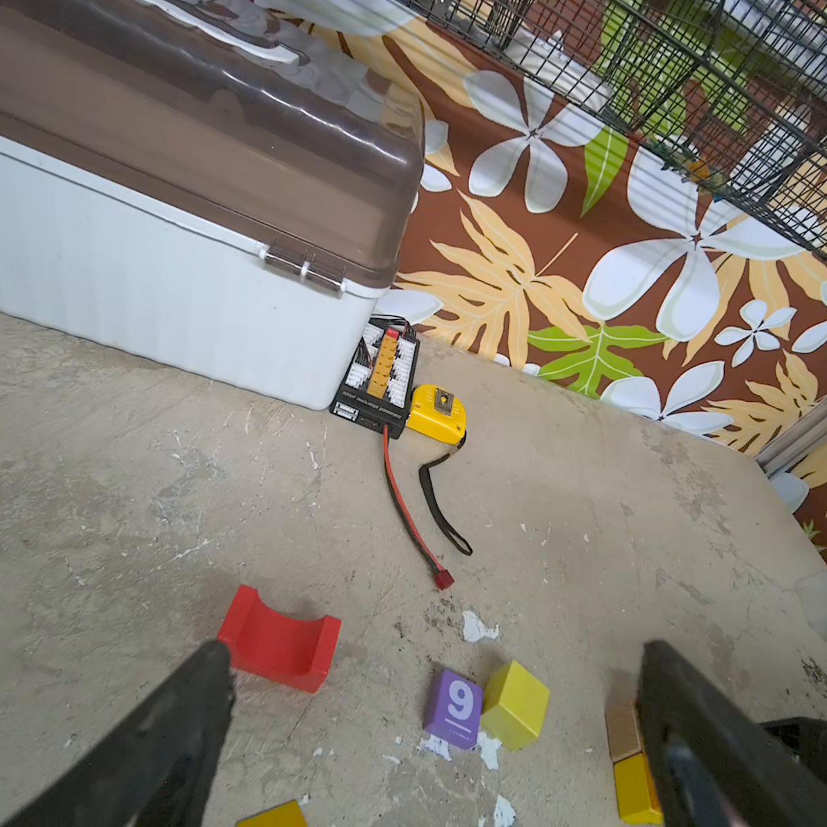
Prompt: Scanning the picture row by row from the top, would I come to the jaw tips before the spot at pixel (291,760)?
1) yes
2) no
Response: 1

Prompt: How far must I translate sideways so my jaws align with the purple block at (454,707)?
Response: 0.013 m right

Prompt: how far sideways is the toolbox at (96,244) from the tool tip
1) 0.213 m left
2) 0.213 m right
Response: 1

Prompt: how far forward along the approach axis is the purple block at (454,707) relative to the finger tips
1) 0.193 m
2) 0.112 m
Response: 2

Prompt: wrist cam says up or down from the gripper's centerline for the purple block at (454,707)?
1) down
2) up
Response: 1

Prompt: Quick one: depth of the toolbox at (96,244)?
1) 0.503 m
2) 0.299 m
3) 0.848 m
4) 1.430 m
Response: 2

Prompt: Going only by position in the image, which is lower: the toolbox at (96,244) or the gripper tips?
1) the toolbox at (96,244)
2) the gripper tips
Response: 2

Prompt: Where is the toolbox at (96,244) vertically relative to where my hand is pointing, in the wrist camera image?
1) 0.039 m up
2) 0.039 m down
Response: 1

